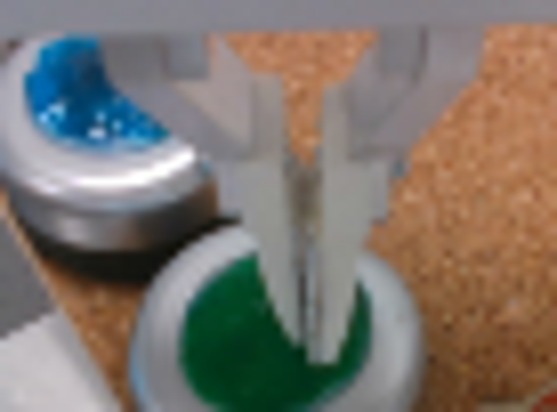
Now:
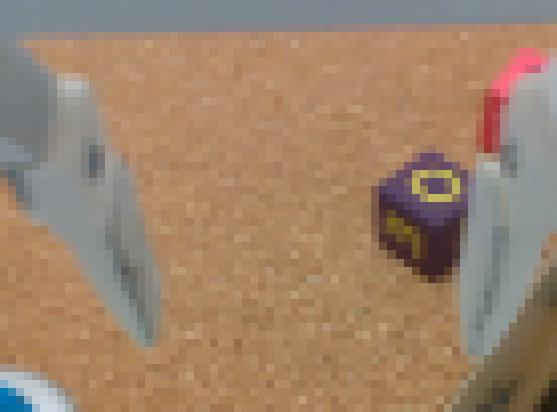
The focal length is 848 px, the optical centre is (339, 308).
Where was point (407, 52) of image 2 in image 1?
out of view
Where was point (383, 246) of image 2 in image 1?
out of view
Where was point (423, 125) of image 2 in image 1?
out of view
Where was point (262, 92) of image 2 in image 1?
out of view
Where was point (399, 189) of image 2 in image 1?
out of view
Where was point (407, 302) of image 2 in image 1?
out of view
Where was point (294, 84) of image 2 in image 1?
out of view
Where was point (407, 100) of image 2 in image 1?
out of view
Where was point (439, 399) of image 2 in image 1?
out of view
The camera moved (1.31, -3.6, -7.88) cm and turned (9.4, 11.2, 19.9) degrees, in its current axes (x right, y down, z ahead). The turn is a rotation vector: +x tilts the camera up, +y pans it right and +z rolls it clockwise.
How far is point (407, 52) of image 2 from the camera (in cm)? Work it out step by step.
Match in image 1: out of view, so can't triangulate
Estimated depth ≈ 47.0 cm
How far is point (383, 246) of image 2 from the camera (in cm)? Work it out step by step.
Match in image 1: out of view, so can't triangulate
Estimated depth ≈ 37.9 cm
